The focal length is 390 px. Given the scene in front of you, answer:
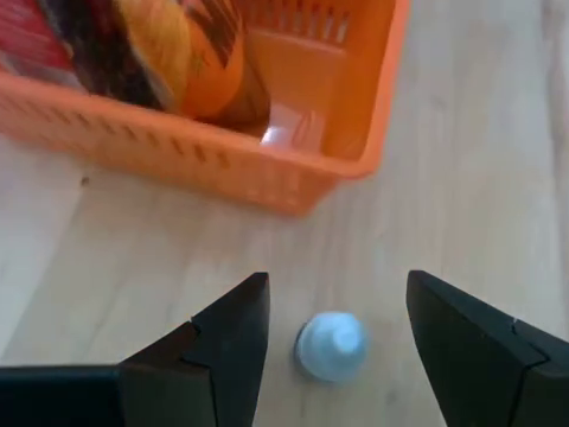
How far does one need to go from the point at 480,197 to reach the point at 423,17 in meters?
0.105

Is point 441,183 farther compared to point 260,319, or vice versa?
point 441,183

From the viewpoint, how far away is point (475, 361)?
70 millimetres

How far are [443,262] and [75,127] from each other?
13.3 cm

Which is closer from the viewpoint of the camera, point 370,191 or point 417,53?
point 370,191

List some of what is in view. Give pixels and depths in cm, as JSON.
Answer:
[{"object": "orange basket", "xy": [309, 178], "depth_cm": 10.3}, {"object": "small bottle", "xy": [330, 348], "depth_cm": 11.4}]

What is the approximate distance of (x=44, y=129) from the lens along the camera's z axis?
129 mm

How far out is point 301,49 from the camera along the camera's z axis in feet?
0.591

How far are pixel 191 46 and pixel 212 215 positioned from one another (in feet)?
0.195

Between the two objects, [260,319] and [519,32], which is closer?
[260,319]

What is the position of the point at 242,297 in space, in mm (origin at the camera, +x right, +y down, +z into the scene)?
(-10, 19, 88)

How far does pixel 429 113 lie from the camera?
6.70 inches

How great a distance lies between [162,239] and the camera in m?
0.140

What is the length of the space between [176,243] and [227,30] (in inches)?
2.91

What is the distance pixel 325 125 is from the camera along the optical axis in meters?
0.162

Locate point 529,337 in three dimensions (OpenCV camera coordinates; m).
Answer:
(0.043, 0.022, 0.065)

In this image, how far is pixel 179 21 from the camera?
103 mm

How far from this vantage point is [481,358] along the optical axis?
68mm
